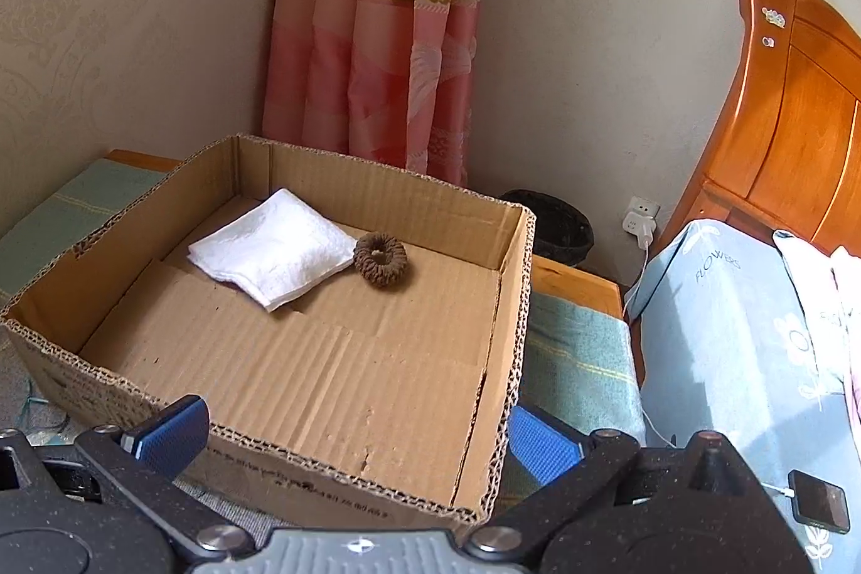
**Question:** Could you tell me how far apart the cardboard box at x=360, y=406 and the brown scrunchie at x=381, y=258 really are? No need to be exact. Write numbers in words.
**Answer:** thirteen centimetres

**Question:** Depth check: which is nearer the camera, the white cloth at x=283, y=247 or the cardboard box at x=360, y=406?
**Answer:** the cardboard box

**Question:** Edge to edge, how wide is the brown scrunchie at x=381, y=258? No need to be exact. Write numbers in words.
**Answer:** four centimetres

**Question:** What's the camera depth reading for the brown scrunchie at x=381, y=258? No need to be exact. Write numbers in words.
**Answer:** thirty-five centimetres

